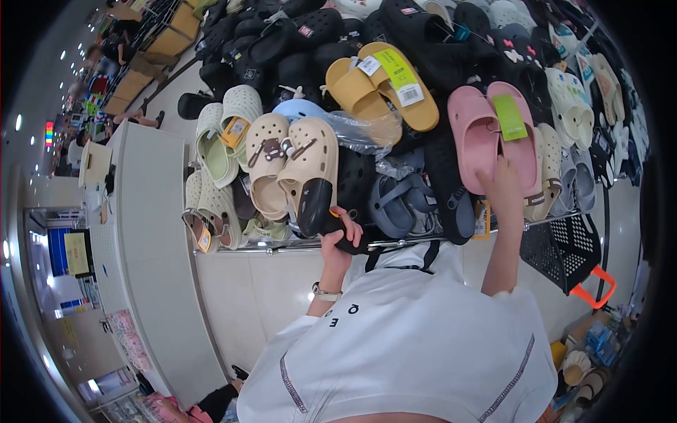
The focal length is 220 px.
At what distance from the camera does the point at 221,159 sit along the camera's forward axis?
54.4cm

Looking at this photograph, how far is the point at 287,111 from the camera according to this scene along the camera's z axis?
49.5 cm

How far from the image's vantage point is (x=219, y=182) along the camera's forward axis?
56.2 centimetres

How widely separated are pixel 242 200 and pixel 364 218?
36.8cm

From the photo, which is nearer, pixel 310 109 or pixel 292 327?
pixel 292 327

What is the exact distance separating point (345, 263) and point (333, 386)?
0.822 feet

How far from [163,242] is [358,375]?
198.7 cm

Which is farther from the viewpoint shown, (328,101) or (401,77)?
(328,101)

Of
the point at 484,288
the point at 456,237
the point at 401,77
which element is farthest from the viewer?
the point at 456,237

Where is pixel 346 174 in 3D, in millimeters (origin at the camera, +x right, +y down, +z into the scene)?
(47, -88, 486)

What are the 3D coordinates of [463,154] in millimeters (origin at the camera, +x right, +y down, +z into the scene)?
(271, -116, 355)

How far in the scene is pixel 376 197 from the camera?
20.46 inches

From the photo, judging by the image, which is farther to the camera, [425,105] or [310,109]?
[310,109]

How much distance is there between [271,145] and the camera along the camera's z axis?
0.453m

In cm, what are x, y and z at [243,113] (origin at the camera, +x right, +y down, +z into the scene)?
(-21.7, -26.2, 50.0)

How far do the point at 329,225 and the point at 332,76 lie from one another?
0.344 metres

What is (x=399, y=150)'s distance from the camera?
0.523 m

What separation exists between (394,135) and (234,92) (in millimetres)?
463

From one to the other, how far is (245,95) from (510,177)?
0.648 m

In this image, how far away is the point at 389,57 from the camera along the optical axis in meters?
0.351

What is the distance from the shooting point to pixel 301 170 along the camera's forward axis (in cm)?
40.8

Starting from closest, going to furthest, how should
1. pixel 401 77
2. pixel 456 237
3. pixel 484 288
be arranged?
pixel 484 288 < pixel 401 77 < pixel 456 237

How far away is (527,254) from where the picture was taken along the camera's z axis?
0.876 meters
